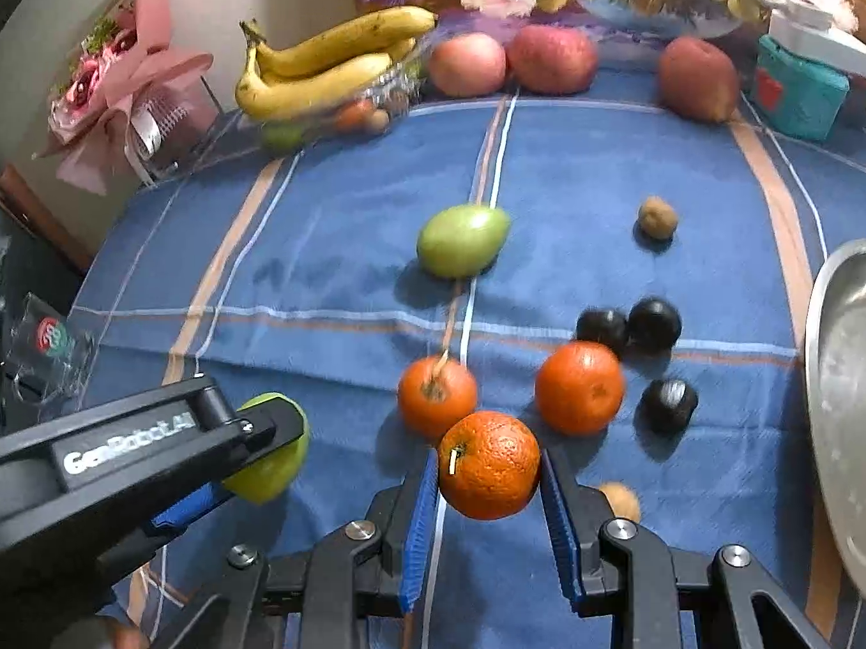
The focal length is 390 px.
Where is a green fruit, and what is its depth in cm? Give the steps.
Pixel: (460, 238)
Endpoints: (417, 241), (504, 241)
Size in pixels = 504 - 417 = 87 px
Actual size ≈ 4.7 cm
Depth = focal length × actual size / size in pixels = 390 × 4.7 / 87 = 21.1 cm
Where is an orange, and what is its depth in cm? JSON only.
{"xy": [492, 483], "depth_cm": 10.9}
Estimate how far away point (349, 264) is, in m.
0.238
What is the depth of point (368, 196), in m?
0.264
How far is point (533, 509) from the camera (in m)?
0.165
